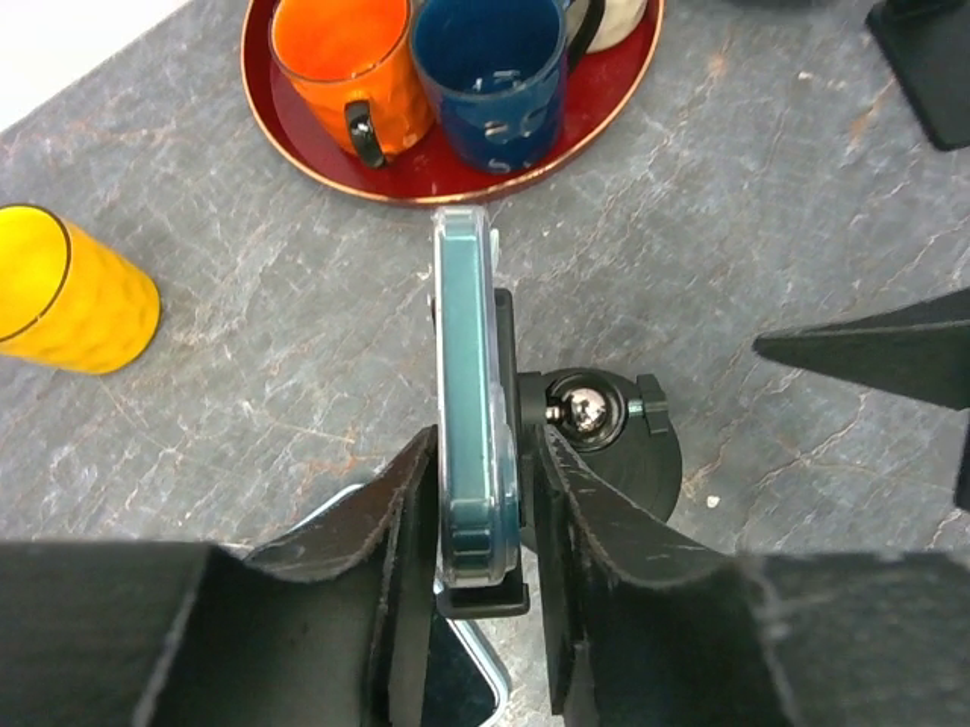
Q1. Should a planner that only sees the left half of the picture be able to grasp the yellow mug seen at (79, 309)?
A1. yes

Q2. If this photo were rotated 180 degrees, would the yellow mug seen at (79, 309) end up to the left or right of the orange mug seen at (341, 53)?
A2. right

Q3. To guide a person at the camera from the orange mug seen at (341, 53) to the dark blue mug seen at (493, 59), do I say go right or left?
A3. right

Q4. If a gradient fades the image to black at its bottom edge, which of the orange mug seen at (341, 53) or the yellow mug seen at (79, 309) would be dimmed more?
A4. the yellow mug

